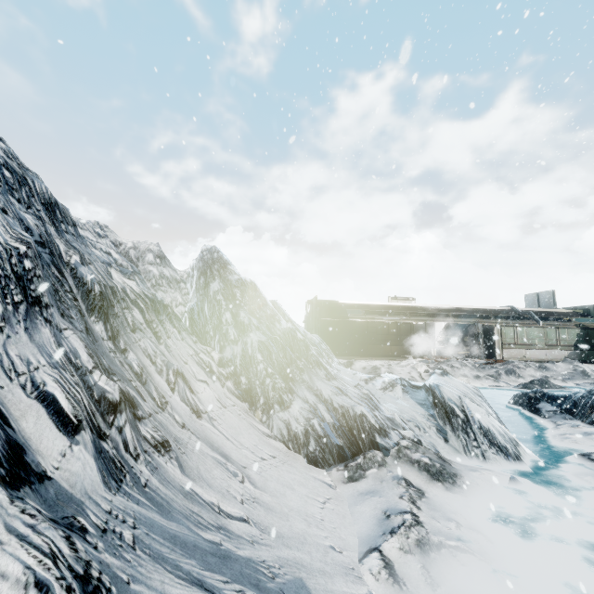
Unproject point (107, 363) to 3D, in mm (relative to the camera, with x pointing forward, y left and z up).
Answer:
(3201, 2046, -715)

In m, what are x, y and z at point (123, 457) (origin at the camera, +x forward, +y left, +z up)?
(2.48, 1.44, -1.34)

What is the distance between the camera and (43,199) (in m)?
4.36

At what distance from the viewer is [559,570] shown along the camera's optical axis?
341cm

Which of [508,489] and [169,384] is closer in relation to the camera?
[169,384]

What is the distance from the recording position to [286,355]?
723cm

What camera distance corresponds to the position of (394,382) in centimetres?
848

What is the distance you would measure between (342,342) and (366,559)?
19.0m

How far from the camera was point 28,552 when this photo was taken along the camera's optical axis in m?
1.19

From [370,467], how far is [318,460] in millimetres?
890

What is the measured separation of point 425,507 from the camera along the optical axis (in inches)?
164

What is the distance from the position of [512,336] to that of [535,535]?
77.8ft

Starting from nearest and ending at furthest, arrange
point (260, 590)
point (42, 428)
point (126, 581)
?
point (126, 581), point (42, 428), point (260, 590)

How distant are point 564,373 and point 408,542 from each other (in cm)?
2303

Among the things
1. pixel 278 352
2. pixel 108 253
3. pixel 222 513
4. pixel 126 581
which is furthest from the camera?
pixel 108 253

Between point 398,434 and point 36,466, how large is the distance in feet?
19.3

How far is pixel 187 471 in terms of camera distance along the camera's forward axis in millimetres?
3229

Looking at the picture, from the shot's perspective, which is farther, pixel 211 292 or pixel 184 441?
pixel 211 292

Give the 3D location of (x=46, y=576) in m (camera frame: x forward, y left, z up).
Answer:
(1.14, 0.96, -1.07)

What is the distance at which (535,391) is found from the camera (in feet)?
36.2

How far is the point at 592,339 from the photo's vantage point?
23.9 m

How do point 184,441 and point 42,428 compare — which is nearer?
point 42,428

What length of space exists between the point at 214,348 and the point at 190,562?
5.96m
